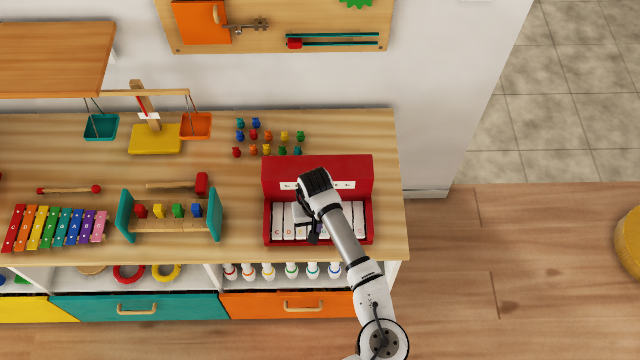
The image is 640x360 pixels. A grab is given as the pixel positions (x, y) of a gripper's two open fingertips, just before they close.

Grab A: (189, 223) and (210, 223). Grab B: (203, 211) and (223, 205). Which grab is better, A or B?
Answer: B

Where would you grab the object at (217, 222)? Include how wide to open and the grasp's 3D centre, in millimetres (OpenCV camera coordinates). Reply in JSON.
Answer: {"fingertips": [[202, 208], [225, 211]], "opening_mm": 62, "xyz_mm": [-284, 81, 1339]}

